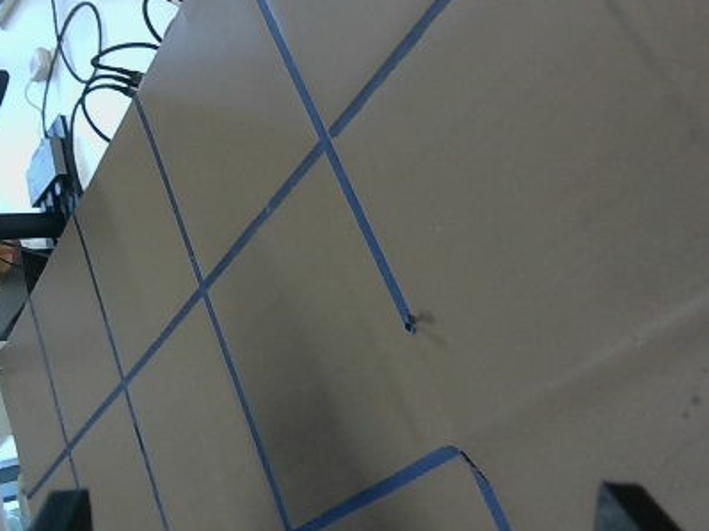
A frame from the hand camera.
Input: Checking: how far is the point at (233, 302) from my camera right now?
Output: ~84.0 centimetres
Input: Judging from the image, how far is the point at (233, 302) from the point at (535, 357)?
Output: ~38.9 centimetres
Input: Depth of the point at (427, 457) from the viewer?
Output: ~60.9 centimetres
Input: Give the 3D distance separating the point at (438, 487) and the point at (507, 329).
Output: ~13.8 centimetres
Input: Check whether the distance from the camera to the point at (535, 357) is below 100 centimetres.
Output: Yes
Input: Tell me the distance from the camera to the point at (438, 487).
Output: ~60.7 centimetres
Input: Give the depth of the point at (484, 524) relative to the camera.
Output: ~56.7 centimetres
